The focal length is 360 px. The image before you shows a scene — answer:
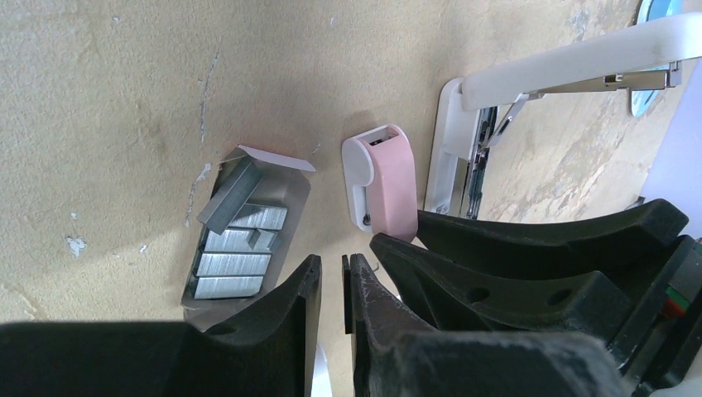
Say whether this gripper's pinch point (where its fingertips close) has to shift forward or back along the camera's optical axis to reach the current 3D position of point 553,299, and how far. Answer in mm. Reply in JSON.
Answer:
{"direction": "back", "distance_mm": 42}

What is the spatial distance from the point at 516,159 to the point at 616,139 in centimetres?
21.2

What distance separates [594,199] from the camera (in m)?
0.462

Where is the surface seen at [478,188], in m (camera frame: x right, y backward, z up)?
(0.078, -0.229, 0.008)

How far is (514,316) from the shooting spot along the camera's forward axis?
0.361 ft

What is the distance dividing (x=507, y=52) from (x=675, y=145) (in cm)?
46.9

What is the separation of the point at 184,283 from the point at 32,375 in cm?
15.1

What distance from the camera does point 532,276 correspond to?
14.2 centimetres

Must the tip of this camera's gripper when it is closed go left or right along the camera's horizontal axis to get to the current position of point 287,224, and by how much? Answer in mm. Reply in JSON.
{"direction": "left", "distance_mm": 28}

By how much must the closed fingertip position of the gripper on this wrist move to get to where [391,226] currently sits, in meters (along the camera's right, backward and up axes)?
(0.026, -0.037, 0.012)

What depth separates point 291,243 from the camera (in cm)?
19.6

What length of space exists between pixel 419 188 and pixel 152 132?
0.161m

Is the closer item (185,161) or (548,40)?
(185,161)

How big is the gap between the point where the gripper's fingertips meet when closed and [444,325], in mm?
51

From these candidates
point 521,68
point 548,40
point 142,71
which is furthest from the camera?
point 548,40

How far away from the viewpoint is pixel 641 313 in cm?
9.7

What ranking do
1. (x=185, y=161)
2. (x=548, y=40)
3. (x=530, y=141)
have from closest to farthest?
1. (x=185, y=161)
2. (x=548, y=40)
3. (x=530, y=141)

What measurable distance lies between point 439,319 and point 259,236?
0.092 metres

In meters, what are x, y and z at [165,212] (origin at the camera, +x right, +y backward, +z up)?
(-0.081, -0.150, -0.005)

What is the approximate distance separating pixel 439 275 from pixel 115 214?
0.133m

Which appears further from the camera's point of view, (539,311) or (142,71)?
(142,71)

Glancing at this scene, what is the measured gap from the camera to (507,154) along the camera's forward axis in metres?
0.290

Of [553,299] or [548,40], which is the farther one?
[548,40]

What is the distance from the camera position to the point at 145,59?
12.4 cm

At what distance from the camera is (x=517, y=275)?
0.484 feet

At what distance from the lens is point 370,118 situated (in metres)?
0.193

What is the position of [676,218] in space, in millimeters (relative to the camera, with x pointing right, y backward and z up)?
(106, -116, -6)
